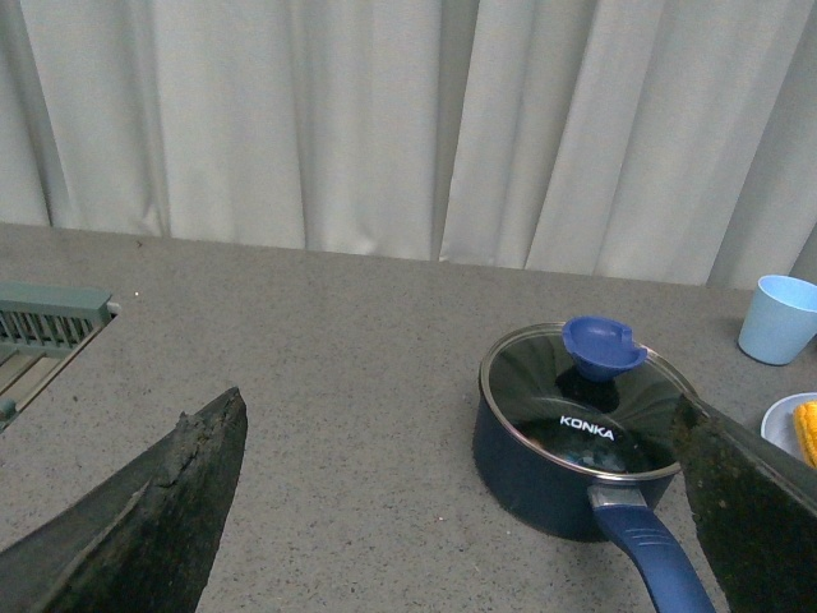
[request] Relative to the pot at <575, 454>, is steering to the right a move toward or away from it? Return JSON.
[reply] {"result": "toward"}
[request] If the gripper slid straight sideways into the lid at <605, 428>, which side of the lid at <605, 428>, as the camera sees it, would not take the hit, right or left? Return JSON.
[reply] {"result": "right"}
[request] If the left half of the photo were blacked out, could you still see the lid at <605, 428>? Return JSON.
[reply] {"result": "yes"}
